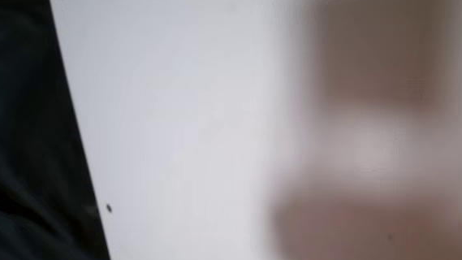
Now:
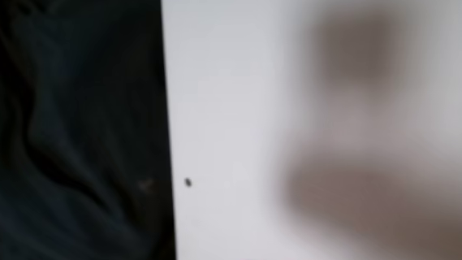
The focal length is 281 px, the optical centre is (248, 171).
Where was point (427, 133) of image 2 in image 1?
[284, 157]
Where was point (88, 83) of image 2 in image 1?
[19, 113]
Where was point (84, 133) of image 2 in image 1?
[23, 162]
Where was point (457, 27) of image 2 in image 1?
[286, 51]
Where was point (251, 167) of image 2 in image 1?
[155, 193]
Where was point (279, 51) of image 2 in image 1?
[153, 79]
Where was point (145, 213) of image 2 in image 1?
[98, 237]
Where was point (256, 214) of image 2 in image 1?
[169, 240]
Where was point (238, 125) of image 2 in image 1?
[136, 152]
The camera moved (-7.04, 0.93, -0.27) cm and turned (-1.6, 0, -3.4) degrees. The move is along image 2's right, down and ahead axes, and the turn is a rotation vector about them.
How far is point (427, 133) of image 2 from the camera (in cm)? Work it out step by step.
Same point in image 1: (284, 157)
Lens distortion: small
With the camera's turn undone = (284, 157) rotated by (1.6, 0, 3.4) degrees = (285, 151)
Parallax in x = 285 − 427 = -142 px
Pixels from centre = 285 − 248 = 37 px
Depth = (focal length × move right − pixels from centre × move ahead) ÷ parallax = (281 × (-7.04) − 37 × (-0.27)) ÷ (-142) = (-1978.24 − (-9.99)) ÷ (-142) = -1968.25 ÷ (-142) = 13.9 cm
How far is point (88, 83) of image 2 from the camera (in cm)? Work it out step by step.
Same point in image 1: (19, 113)
Lens distortion: small
With the camera's turn undone = (19, 113) rotated by (1.6, 0, 3.4) degrees = (22, 91)
Parallax in x = 22 − 88 = -66 px
Pixels from centre = 22 − 248 = -226 px
Depth = (focal length × move right − pixels from centre × move ahead) ÷ parallax = (281 × (-7.04) − (-226) × (-0.27)) ÷ (-66) = (-1978.24 − 61.02) ÷ (-66) = -2039.26 ÷ (-66) = 30.9 cm
